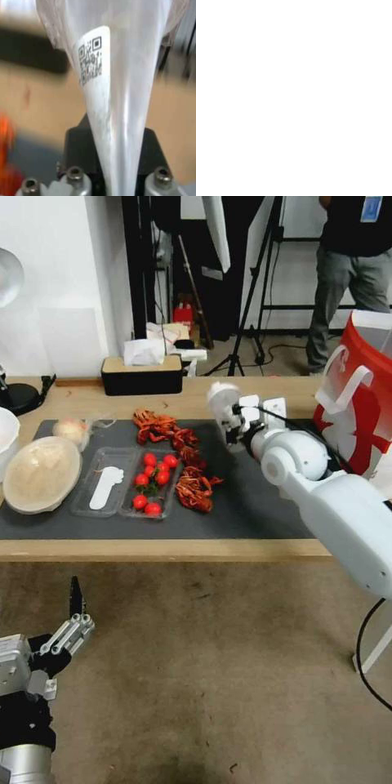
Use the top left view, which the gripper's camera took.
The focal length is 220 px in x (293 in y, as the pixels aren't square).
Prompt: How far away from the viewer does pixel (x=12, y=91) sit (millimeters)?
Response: It's 427 millimeters away.

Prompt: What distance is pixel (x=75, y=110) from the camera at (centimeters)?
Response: It's 41.2 centimeters away.

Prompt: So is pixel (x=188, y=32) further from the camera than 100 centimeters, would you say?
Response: Yes.

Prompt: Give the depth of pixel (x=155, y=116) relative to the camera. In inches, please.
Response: About 16.9 inches.

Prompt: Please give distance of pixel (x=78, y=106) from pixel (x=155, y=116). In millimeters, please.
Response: My estimate is 147 millimeters.

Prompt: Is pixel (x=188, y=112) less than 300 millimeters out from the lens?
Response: No.

